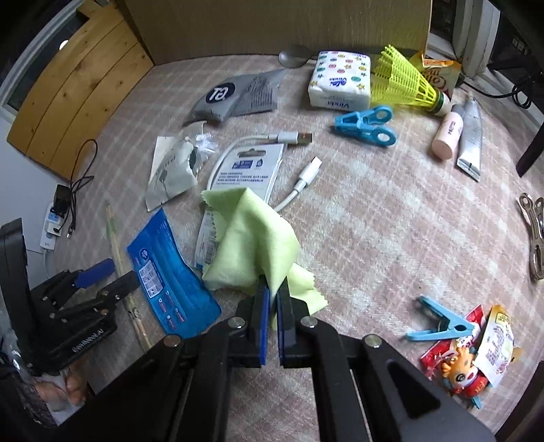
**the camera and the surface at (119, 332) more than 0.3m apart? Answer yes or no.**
No

